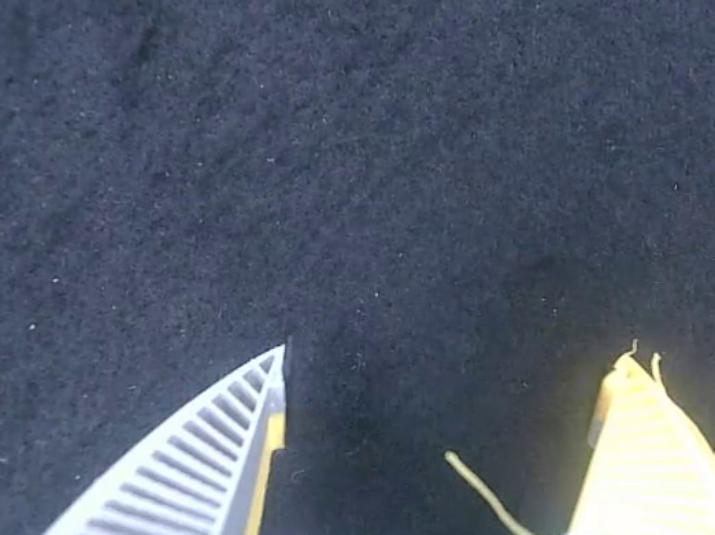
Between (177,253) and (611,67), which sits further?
(611,67)

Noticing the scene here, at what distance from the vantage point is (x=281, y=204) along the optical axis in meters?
0.164

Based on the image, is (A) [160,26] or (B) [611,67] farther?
(B) [611,67]

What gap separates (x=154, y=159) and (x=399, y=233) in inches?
2.61

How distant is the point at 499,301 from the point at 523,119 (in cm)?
5.4

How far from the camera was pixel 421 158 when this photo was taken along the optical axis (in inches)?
6.87

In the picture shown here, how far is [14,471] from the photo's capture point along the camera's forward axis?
0.143 metres

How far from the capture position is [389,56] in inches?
6.92

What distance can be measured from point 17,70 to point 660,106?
18.2cm

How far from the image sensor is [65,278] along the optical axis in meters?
0.150

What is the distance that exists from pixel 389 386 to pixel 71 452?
78 mm

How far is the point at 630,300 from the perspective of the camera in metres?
0.184

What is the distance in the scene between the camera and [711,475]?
0.089 meters

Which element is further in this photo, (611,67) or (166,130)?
(611,67)

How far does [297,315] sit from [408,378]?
3.4 cm

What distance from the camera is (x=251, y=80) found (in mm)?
166

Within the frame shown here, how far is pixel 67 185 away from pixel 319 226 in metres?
0.062

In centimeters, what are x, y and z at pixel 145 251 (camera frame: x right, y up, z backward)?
(-5.2, 0.4, -15.5)

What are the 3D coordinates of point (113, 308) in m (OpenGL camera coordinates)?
(-0.059, -0.010, -0.152)

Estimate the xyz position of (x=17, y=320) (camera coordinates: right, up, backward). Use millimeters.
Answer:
(-80, -13, -147)

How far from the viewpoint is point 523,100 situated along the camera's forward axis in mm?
184
